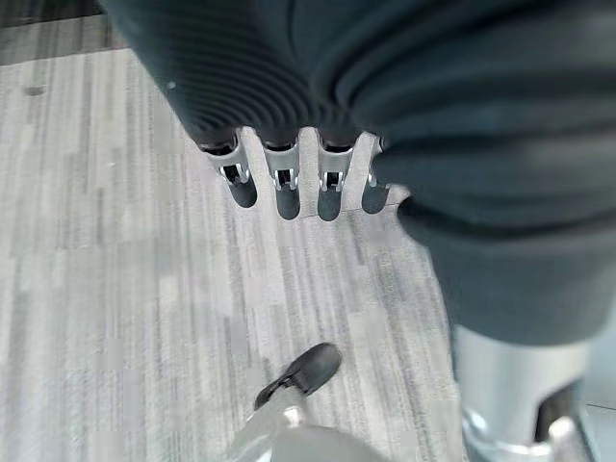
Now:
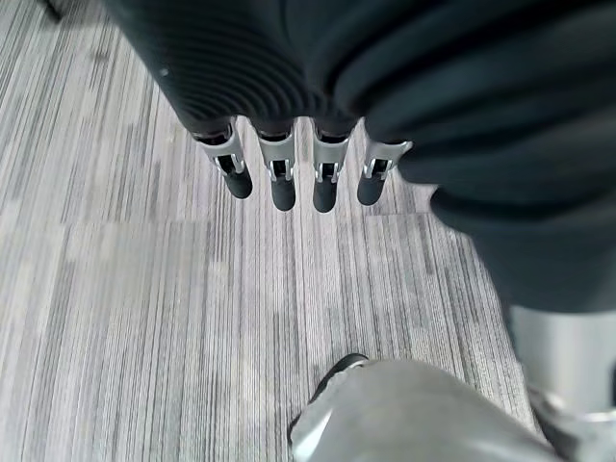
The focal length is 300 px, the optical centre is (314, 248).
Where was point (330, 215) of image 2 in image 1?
[270, 220]
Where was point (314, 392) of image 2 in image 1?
[266, 386]
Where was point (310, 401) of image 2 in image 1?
[263, 391]
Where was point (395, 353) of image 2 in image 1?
[335, 337]
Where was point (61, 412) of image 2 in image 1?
[30, 432]
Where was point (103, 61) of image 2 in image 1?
[39, 94]
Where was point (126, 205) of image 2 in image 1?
[73, 232]
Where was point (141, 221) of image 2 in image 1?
[90, 246]
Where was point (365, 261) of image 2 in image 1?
[304, 259]
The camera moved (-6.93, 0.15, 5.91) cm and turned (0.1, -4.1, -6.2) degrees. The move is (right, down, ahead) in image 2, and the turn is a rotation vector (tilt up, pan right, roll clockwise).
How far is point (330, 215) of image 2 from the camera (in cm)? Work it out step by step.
Same point in image 1: (270, 220)
Lens distortion: small
Corrected for the turn = (270, 220) rotated by (-0.1, 4.1, 6.2) degrees = (295, 217)
Shift in x = 295 - 330 = -35 px
Pixels from centre = 295 - 314 = -19 px
Depth = (focal length · move right - pixels from centre · move ahead) / shift = (300 · (-6.93) - (-19) · 5.91) / (-35) = (-2079 - (-112.29)) / (-35) = -1966.71 / (-35) = 56.2 cm
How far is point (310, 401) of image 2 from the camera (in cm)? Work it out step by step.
Same point in image 1: (263, 391)
Lens distortion: small
Corrected for the turn = (263, 391) rotated by (-0.1, 4.1, 6.2) degrees = (270, 385)
Shift in x = 270 - 310 = -40 px
Pixels from centre = 270 - 314 = -44 px
Depth = (focal length · move right - pixels from centre · move ahead) / shift = (300 · (-6.93) - (-44) · 5.91) / (-40) = (-2079 - (-260.04)) / (-40) = -1818.96 / (-40) = 45.5 cm
